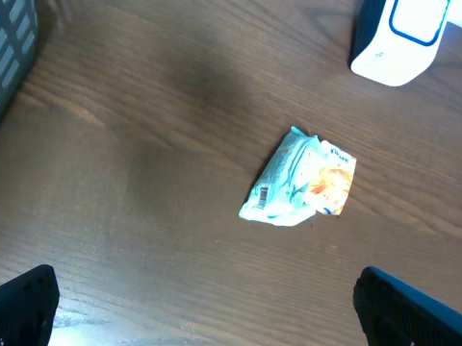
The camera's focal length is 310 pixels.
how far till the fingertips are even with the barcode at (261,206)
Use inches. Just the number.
8.5
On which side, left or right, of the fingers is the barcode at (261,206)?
right
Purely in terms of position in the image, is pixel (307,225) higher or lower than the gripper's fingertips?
higher
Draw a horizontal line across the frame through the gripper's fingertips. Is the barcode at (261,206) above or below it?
above
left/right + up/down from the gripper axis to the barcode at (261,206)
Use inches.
2.4 to the right; 4.2 down
